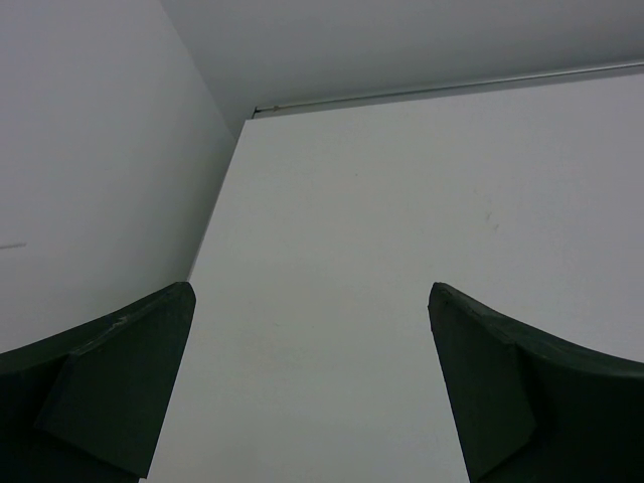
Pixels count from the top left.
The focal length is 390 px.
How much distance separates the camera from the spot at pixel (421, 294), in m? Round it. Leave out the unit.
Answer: 0.39
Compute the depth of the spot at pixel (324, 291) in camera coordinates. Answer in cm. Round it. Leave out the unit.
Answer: 42
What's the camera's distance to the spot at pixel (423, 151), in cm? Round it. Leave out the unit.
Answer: 50
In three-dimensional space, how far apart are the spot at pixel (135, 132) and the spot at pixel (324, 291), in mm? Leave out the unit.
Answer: 336
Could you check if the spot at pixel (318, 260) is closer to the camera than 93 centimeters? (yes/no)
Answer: Yes.
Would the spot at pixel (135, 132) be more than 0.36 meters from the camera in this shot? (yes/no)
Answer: Yes.
